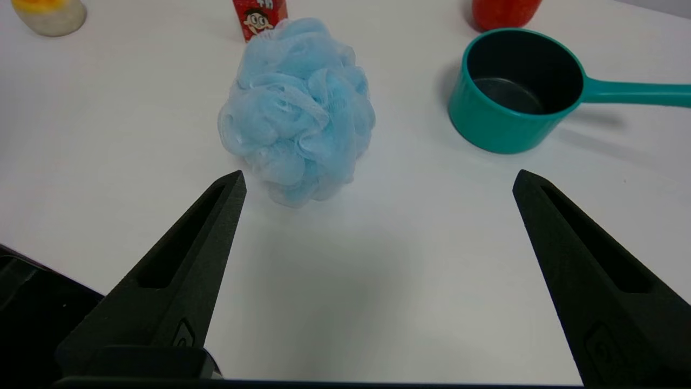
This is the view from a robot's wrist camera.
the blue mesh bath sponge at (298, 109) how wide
11.4 centimetres.
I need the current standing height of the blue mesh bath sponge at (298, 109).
11.7 centimetres.
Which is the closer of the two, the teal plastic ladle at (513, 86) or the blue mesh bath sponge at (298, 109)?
The blue mesh bath sponge.
